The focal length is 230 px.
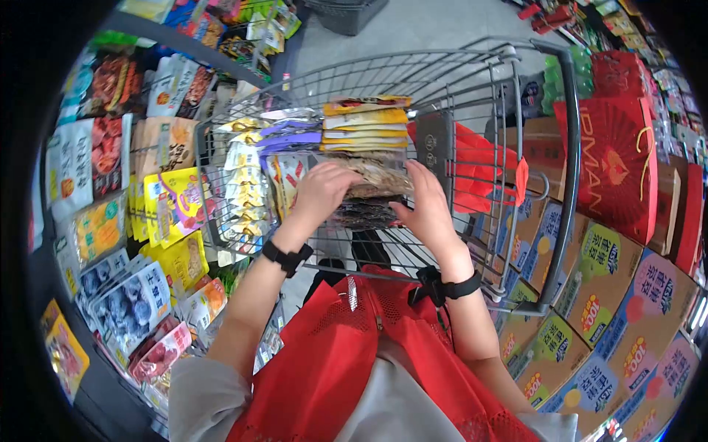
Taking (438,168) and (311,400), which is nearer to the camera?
(311,400)

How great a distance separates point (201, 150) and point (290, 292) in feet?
3.863

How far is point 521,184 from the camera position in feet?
0.924

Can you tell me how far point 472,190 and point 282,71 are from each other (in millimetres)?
1041

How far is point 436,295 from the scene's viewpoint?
13.60 inches

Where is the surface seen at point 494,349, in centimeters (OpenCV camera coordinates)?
(18.9, 17.8, 29.0)

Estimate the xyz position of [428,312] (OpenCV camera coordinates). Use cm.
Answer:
(11.6, 16.6, 46.9)

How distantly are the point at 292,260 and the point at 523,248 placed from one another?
2.724ft

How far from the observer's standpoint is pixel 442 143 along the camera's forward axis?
470mm

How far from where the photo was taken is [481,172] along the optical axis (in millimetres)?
452

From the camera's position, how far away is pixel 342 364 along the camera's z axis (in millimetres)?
234

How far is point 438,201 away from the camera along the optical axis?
32.9cm

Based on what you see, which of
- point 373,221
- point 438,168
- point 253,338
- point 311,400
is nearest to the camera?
point 311,400

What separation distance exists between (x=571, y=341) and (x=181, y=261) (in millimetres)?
1231

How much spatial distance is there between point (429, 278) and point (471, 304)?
0.270 ft

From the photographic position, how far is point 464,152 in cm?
42.8

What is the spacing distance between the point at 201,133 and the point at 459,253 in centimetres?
66.1

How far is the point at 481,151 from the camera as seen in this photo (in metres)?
0.403

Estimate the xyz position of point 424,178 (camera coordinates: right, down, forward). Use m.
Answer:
(0.075, -0.090, 0.335)

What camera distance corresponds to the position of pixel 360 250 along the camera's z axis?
1274 millimetres

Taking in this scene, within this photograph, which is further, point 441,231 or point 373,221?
point 373,221

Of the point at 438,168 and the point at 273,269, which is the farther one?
the point at 438,168

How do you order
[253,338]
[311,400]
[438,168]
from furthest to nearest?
[438,168] > [253,338] > [311,400]
